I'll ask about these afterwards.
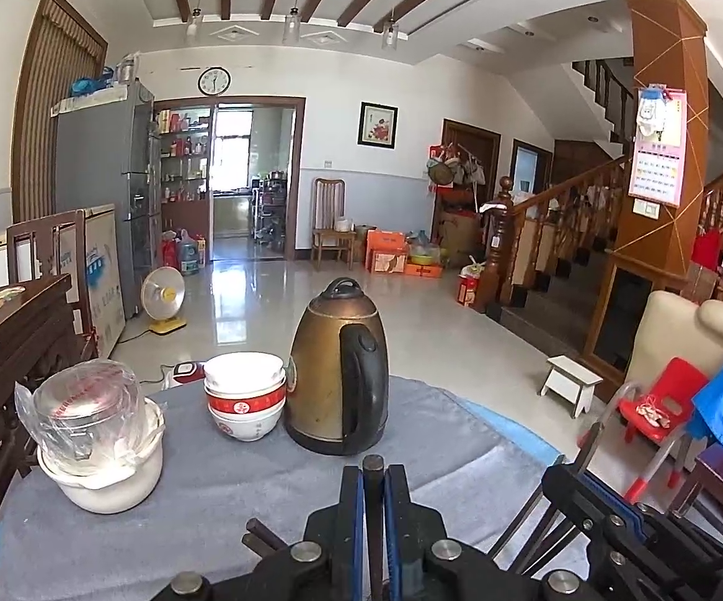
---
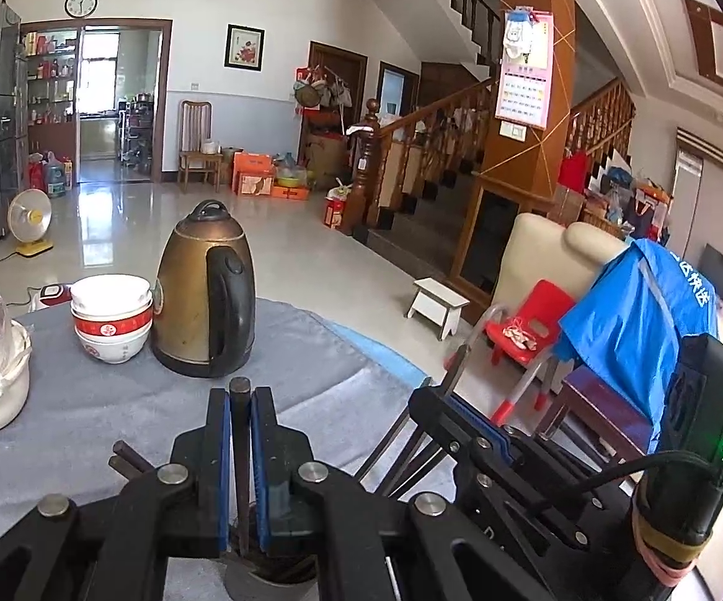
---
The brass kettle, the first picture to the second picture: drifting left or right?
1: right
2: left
2
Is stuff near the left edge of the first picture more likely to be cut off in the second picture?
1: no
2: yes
2
